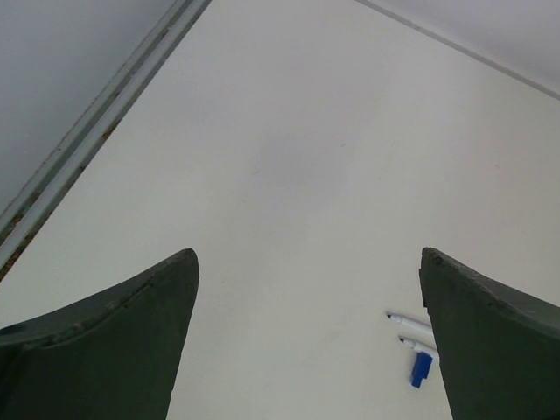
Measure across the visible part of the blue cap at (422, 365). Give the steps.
True span ≈ 3.4 cm
Edges: (415, 387), (426, 354)
Span in pixels = √((426 − 415)² + (387 − 354)²) = 35 px
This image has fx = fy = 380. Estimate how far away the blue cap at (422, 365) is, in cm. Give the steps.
Distance from the camera = focal length × true span / span in pixels = 380 × 3.4 / 35 = 36.9 cm
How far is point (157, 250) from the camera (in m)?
0.38
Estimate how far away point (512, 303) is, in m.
0.09
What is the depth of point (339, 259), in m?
0.41
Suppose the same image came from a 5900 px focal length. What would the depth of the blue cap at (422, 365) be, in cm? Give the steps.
Distance from the camera = focal length × true span / span in pixels = 5900 × 3.4 / 35 = 573.1 cm
